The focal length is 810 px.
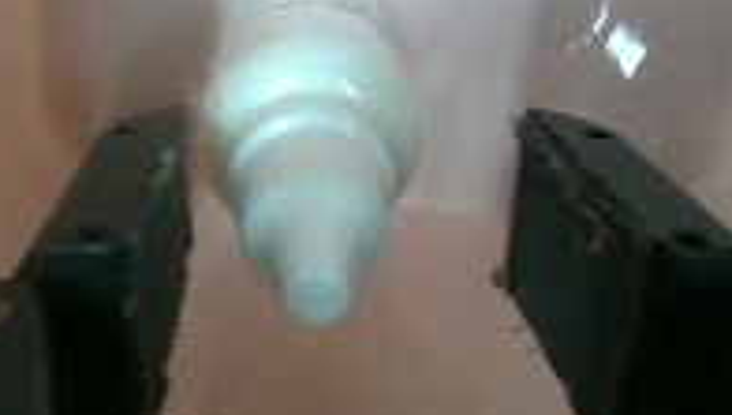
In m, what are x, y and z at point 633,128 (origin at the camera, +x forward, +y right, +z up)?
(0.164, 0.051, 0.016)

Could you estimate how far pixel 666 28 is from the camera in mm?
153

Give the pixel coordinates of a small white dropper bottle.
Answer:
(308, 110)

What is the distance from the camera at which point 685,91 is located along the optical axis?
160 millimetres

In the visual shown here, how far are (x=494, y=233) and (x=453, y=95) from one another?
0.106 ft

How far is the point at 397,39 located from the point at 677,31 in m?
0.051

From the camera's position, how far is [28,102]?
0.494 feet

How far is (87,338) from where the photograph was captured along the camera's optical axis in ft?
0.242

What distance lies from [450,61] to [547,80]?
0.019 metres

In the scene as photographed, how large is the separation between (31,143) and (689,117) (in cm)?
12.8

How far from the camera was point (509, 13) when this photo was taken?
0.493 ft

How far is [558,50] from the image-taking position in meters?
0.155

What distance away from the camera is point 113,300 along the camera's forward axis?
2.87 inches

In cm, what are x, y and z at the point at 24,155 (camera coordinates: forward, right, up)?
(15.1, -6.7, 1.0)

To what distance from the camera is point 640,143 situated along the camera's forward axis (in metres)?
0.166
